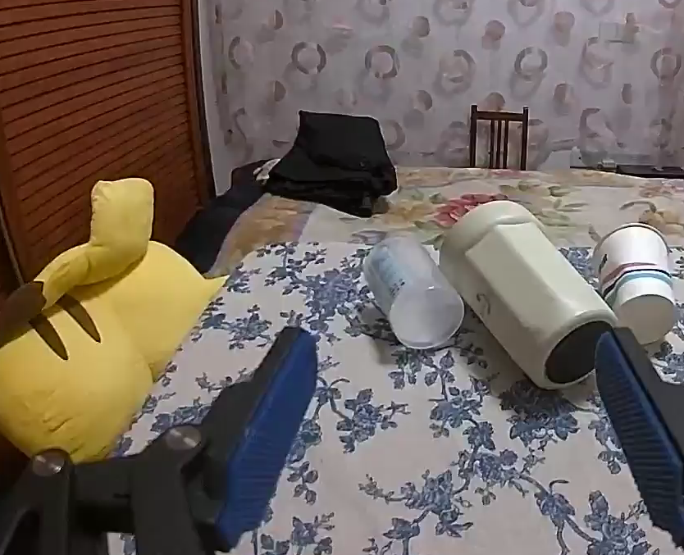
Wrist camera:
**Question:** Give me the range from the camera to pixel (290,136). Measure in feet. Return JSON.
**Answer:** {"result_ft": 7.3}

**Question:** Where along the depth axis is pixel (379,201), counting from the camera? Measure in feet. Return JSON.
**Answer:** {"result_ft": 4.3}

**Question:** checking depth order, pixel (523,185) or pixel (290,6) nearer the camera? Return JSON.
**Answer:** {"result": "pixel (523,185)"}

